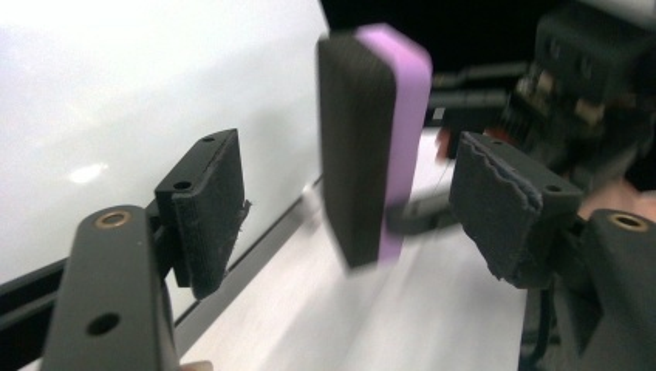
**What's the straight distance from the spot at pixel 514,192 over to the spot at pixel 444,249 in centimeters?**
23.3 cm.

**What's the camera depth reading for the eraser in centimeters?**
13.2 cm.

